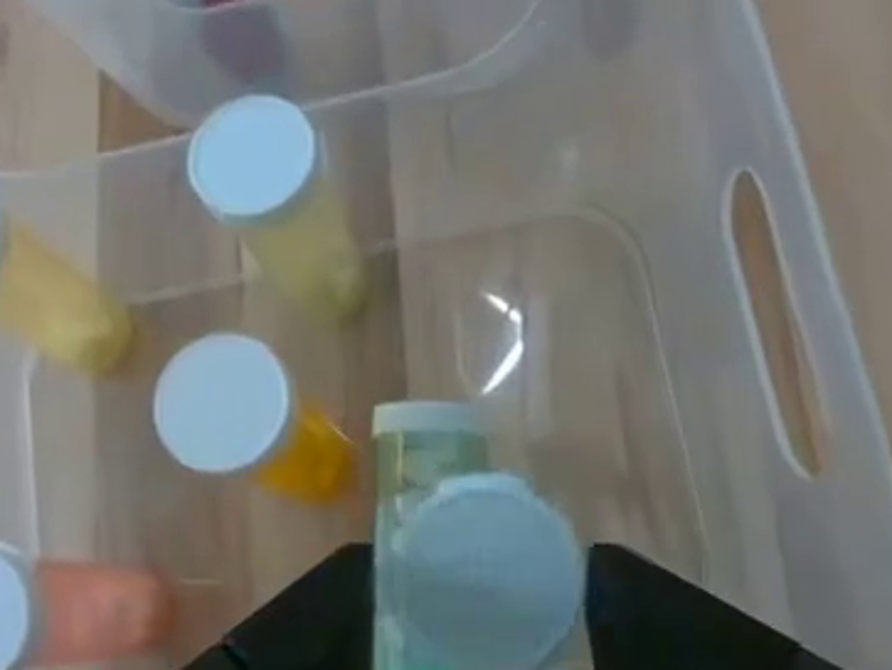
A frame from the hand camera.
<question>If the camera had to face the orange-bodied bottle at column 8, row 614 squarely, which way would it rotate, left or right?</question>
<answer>left</answer>
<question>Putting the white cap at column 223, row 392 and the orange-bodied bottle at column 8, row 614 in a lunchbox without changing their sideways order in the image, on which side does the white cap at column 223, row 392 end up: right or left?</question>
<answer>right</answer>
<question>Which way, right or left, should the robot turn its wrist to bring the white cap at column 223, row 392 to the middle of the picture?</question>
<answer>left</answer>
